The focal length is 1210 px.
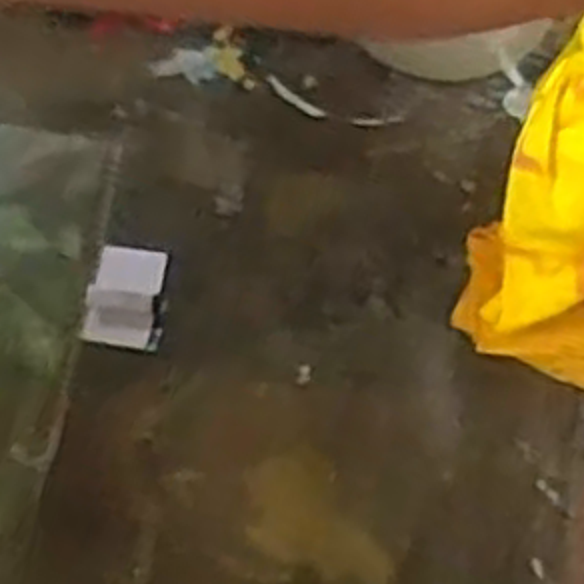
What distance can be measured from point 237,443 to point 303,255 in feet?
0.482

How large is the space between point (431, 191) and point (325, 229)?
0.048 meters

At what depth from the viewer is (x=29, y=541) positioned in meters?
0.465

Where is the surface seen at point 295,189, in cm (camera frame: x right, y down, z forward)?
(0.1, -4.2, 49.4)

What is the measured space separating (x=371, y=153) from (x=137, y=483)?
0.734 feet

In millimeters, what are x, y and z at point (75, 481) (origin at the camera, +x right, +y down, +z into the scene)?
(-111, 97, 632)

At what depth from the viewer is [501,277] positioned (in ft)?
1.544

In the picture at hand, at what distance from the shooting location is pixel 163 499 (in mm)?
614

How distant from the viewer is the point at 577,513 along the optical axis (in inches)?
18.18

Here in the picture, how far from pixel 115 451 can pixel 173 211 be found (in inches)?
6.98

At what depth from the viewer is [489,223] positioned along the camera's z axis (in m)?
0.485

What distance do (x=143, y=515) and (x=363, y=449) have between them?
11.8 centimetres

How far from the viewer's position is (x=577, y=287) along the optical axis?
1.505 feet

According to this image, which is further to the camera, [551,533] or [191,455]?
[191,455]

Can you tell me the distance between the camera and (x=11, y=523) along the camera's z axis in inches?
18.27

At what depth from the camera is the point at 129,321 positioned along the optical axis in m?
0.483

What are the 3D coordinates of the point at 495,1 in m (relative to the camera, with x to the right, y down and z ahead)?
(0.046, -0.066, 0.273)

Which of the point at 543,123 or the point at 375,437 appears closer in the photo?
the point at 543,123

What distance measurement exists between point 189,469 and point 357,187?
19.0 centimetres

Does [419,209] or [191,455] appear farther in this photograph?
[191,455]

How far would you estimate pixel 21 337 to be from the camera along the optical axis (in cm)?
48.8
